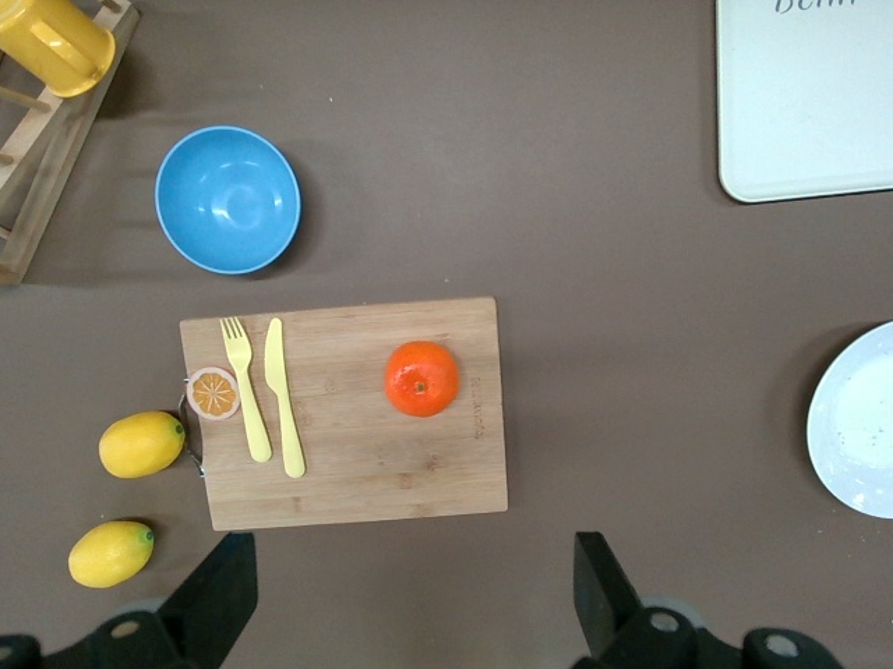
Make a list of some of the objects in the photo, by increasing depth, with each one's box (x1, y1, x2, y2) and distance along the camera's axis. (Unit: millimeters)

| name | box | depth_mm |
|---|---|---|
| yellow mug | [0, 0, 116, 98] | 427 |
| orange tangerine | [385, 341, 459, 417] | 513 |
| wooden rack | [0, 0, 140, 284] | 528 |
| white tray | [716, 0, 893, 202] | 536 |
| blue bowl | [155, 125, 301, 275] | 539 |
| yellow lemon | [99, 411, 186, 478] | 543 |
| yellow fork | [220, 316, 272, 463] | 559 |
| yellow knife | [265, 318, 306, 478] | 563 |
| yellow lemon | [68, 520, 153, 588] | 563 |
| orange slice | [186, 367, 240, 421] | 569 |
| wooden cutting board | [180, 298, 508, 530] | 586 |
| white plate | [806, 322, 893, 518] | 590 |

